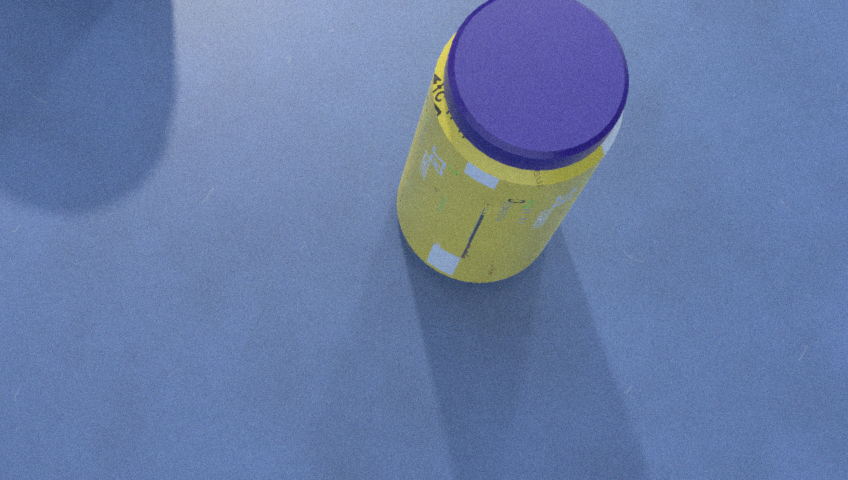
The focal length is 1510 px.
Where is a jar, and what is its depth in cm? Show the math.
Position in the image: (510, 135)
Edges: (422, 110), (597, 165)
Size in pixels = √((597 - 422)² + (165 - 110)²) = 183 px
Actual size ≈ 6.6 cm
Distance from the camera = focal length · actual size / size in pixels = 1510 · 6.6 / 183 = 54.5 cm
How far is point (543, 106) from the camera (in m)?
0.503
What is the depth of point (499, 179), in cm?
51.5
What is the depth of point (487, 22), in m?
0.510
